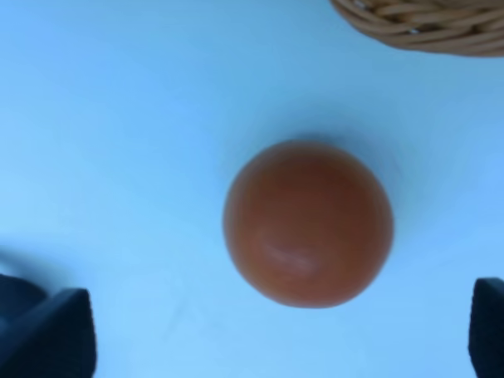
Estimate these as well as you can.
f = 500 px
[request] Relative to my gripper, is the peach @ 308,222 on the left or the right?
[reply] right
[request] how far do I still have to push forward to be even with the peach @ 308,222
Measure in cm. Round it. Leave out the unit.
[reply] 6
